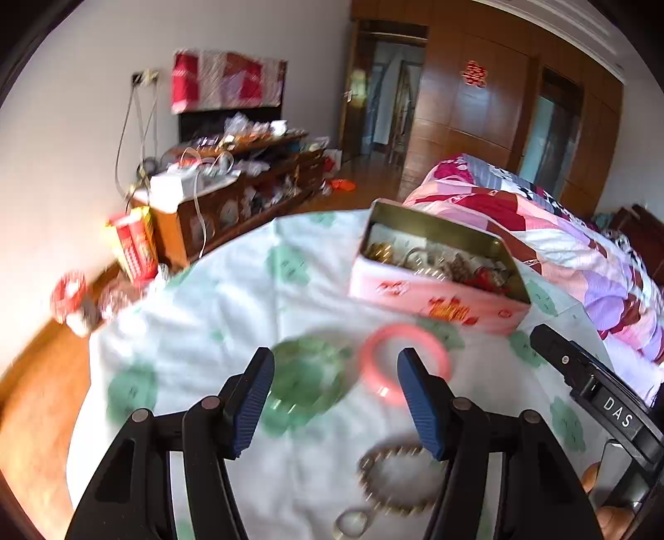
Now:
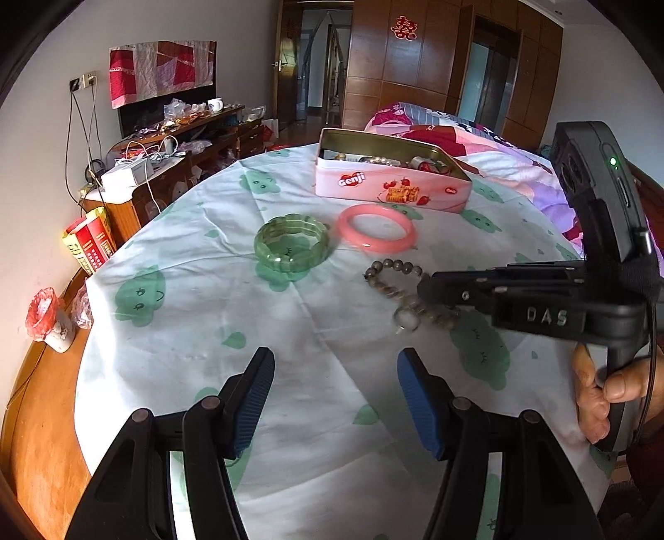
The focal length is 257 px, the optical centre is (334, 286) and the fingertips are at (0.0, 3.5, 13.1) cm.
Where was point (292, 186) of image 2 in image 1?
[324, 276]
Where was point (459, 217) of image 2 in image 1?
[506, 344]
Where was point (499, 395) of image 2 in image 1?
out of view
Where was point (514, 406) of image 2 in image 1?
out of view
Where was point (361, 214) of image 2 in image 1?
[392, 340]
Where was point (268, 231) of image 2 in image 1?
[277, 354]
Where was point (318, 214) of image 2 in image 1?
[343, 332]
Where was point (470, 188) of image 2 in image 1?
[527, 311]
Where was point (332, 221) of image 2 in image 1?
[357, 346]
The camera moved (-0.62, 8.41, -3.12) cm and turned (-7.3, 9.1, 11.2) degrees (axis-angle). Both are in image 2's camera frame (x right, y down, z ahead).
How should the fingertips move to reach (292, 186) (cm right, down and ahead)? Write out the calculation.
Same point in image 1: (324, 276)
Lens distortion: too large to triangulate
Depth by eye ≈ 29.1 cm
Right of the camera ≈ -5.2 cm
Down from the camera ≈ -12.1 cm
Offset = (right, down, depth) - fingertips = (-5.2, -12.1, 29.1) - (0.0, 3.5, 13.1) = (-5.2, -15.6, 16.0) cm
Would the fingertips close on that exact spot? no
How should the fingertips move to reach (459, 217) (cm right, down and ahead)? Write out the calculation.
Same point in image 1: (506, 344)
Lens distortion: too large to triangulate
Depth by eye ≈ 28.4 cm
Right of the camera ≈ 15.5 cm
Down from the camera ≈ -8.5 cm
Offset = (right, down, depth) - fingertips = (15.5, -8.5, 28.4) - (0.0, 3.5, 13.1) = (15.5, -12.0, 15.3) cm
Would the fingertips close on that exact spot? no
